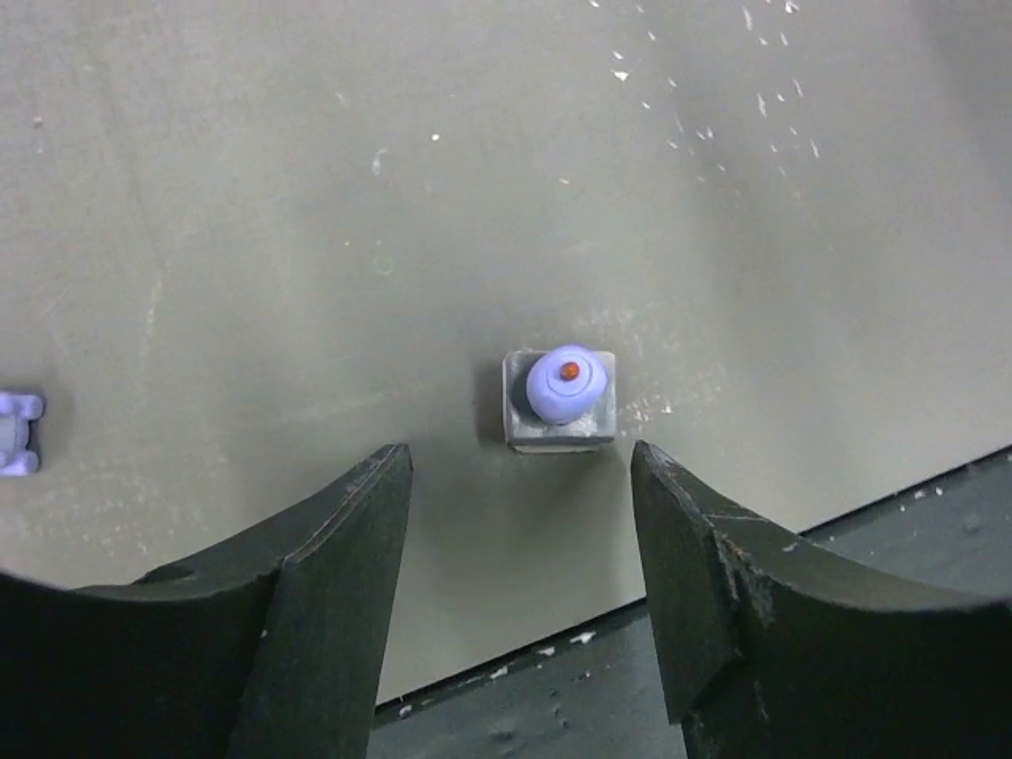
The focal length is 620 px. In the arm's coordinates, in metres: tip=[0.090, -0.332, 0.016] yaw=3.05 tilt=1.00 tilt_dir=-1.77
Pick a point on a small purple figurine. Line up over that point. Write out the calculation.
Small purple figurine: at (19, 410)
Going straight down, the gripper lands at: (514, 459)
Error right in the image ≈ -0.113 m
Error up in the image ≈ 0.012 m
Image right, in the arm's axes = (cos(yaw), sin(yaw)) = (cos(3.05), sin(3.05)) = (-0.996, 0.091)
Image up, in the arm's axes = (-sin(yaw), cos(yaw)) = (-0.091, -0.996)
Move = error right × image right + error up × image up = -0.113 × (-0.996, 0.091) + 0.012 × (-0.091, -0.996) = (0.111, -0.022) m
New position = tip + move = (0.090, -0.332) + (0.111, -0.022) = (0.201, -0.354) m
Length of the move = √(0.111² + (-0.022)²) = 0.113 m
Lined up to begin with (within 0.02 m)? 0.113 ≥ 0.02, so no
